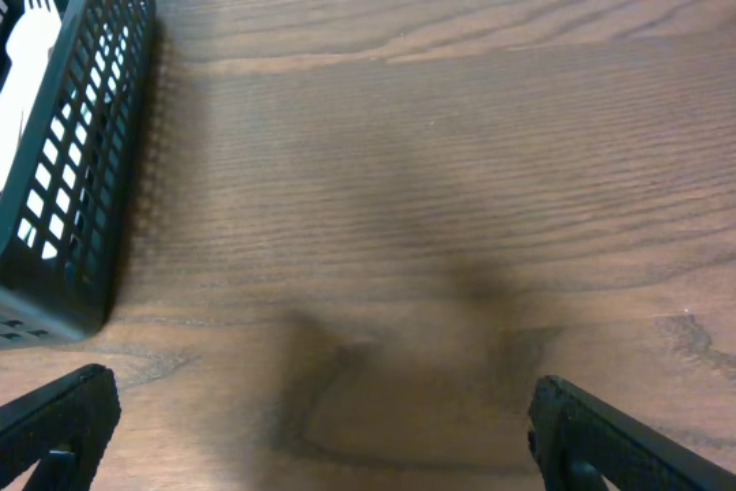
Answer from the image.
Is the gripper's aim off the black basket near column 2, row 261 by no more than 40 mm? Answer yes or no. no
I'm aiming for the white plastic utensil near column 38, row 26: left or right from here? left
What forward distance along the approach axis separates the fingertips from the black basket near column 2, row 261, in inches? approximately 2.0 in
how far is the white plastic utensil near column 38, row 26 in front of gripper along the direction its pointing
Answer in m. approximately 0.275 m
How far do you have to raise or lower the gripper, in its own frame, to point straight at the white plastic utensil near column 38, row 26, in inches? 3.2 in up
